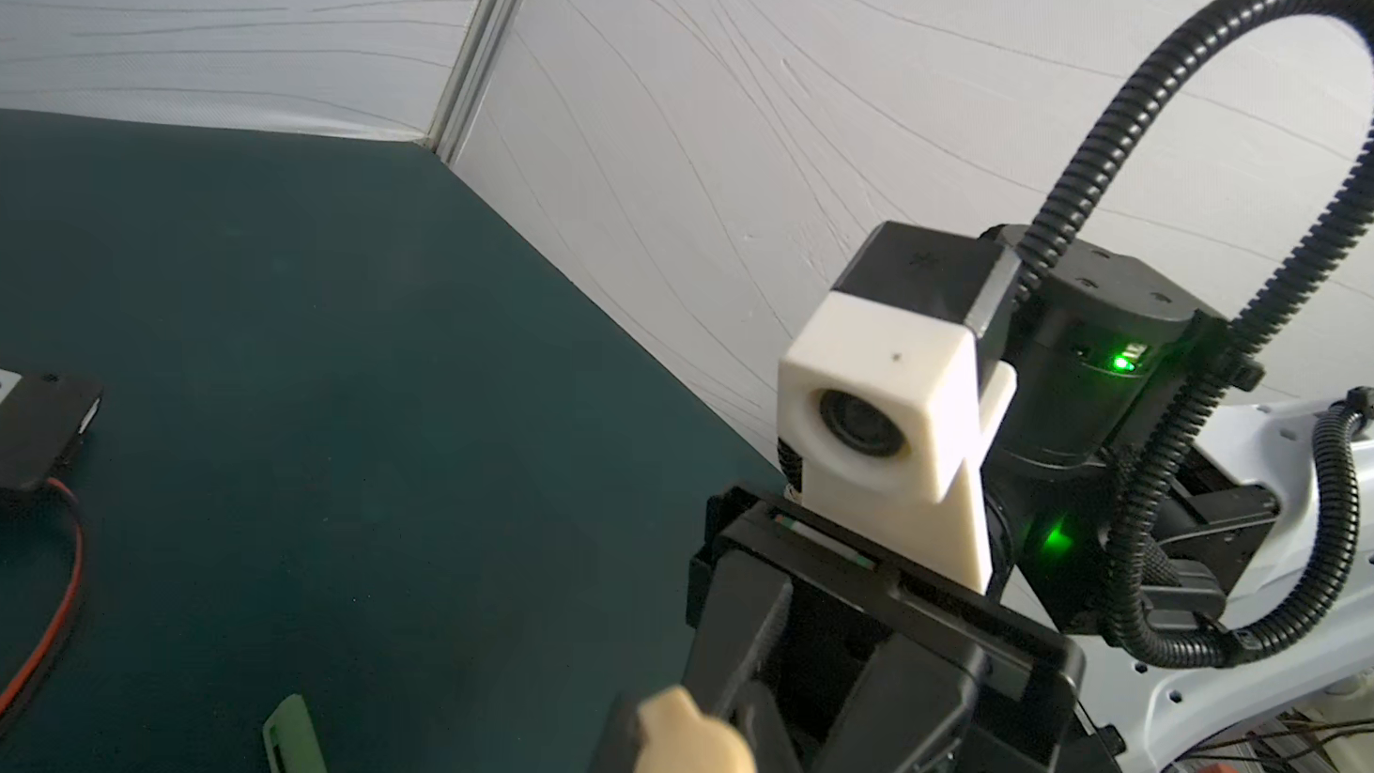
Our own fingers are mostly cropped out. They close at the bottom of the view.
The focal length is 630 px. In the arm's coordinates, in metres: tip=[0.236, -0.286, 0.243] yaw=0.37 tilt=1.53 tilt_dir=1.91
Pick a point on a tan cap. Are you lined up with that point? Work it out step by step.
Tan cap: pixel (695, 763)
Going straight down, the gripper lands: below the image
Gap right in the image ≈ -0.010 m
Gap up in the image ≈ -0.017 m (as if seen from straight overhead; perspective puts the point's pixel above the landing spot)
Image right, in the arm's axes = (cos(yaw), sin(yaw)) = (cos(0.37), sin(0.37)) = (0.932, 0.362)
Image up, in the arm's axes = (-sin(yaw), cos(yaw)) = (-0.362, 0.932)
Move = gap right · image right + gap up · image up = -0.010 · (0.932, 0.362) + (-0.017) · (-0.362, 0.932) = (-0.003, -0.019) m
New position = tip + move = (0.236, -0.286) + (-0.003, -0.019) = (0.233, -0.305) m
Length of the move = √((-0.003)² + (-0.019)²) = 0.019 m
Lined up (within 0.02 m)? 0.019 < 0.02, so yes
